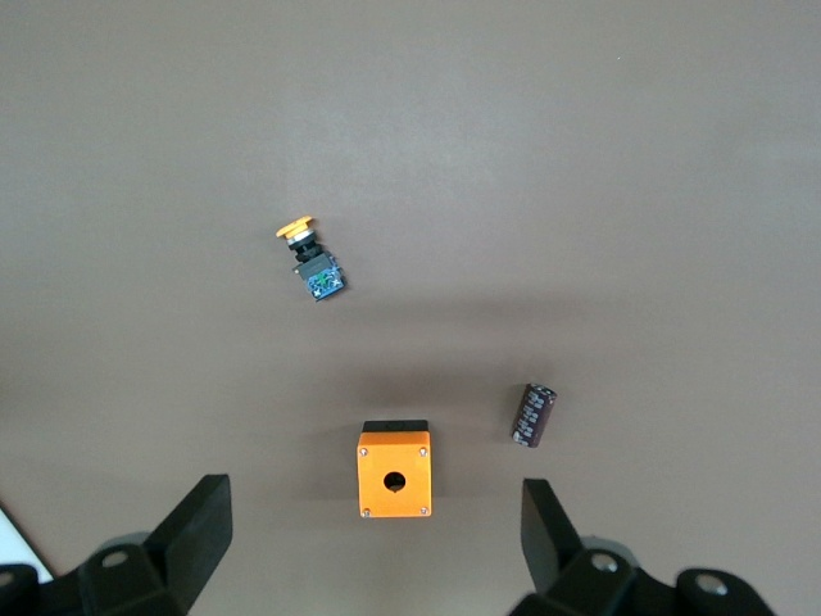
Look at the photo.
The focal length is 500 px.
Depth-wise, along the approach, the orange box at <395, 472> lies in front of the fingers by 32.4 cm.
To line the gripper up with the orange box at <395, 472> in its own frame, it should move 0.4 cm to the left and 14.3 cm down.
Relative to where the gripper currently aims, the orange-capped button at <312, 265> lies 8.5 cm to the left and 6.6 cm up.
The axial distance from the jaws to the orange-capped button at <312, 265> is 33.4 cm.
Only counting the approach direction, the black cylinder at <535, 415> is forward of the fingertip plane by 34.2 cm.
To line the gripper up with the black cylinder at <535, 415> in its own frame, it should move 14.1 cm to the right and 9.0 cm down.
